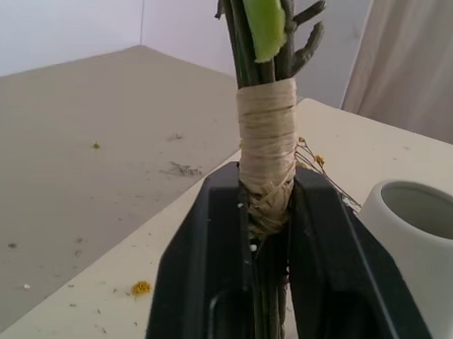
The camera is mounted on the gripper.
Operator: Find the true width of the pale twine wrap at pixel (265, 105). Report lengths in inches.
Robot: I'd estimate 0.4 inches.
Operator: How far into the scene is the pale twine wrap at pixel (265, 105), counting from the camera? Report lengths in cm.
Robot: 7.2 centimetres, roughly.
